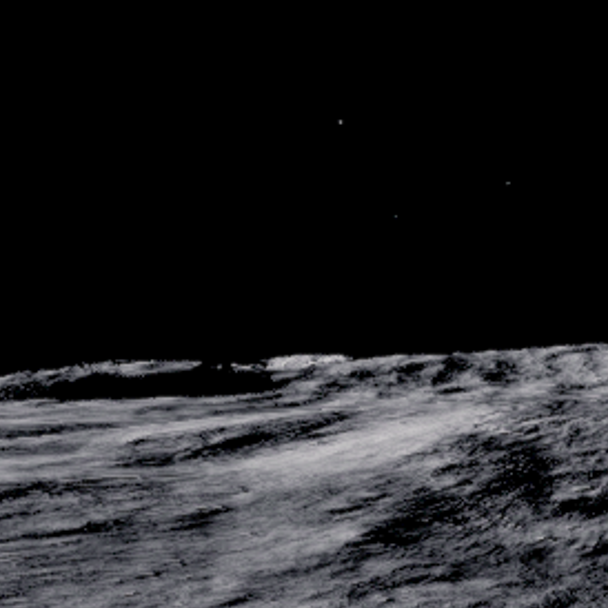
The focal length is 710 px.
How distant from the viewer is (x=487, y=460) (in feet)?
85.4

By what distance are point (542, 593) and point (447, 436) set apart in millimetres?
21713

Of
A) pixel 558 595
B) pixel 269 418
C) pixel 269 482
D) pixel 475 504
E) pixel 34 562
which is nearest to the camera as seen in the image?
pixel 558 595

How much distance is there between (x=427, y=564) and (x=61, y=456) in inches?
1224

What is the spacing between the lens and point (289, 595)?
40.5ft

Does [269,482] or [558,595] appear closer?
[558,595]

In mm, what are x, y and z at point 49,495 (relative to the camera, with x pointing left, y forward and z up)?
(8313, 23957, -6598)

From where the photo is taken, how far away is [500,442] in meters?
29.8

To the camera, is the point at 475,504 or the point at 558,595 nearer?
the point at 558,595

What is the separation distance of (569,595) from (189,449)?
103ft

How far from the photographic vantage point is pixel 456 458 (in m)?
26.9

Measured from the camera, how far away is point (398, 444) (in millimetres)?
32433

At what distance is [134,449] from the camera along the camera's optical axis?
138ft

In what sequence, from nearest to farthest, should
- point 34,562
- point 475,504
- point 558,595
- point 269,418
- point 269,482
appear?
point 558,595 → point 34,562 → point 475,504 → point 269,482 → point 269,418

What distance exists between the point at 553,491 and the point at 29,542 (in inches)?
577

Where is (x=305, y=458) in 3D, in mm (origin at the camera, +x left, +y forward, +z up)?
(-117, 32074, -7312)

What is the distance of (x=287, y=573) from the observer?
13.8 meters

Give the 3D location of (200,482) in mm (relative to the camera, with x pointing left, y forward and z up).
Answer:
(3783, 26424, -6892)

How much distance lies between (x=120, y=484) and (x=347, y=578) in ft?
50.5

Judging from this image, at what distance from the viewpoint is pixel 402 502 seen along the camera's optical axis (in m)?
20.5

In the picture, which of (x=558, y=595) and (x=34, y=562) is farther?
(x=34, y=562)

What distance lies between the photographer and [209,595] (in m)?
12.5

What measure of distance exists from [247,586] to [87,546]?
17.3 feet
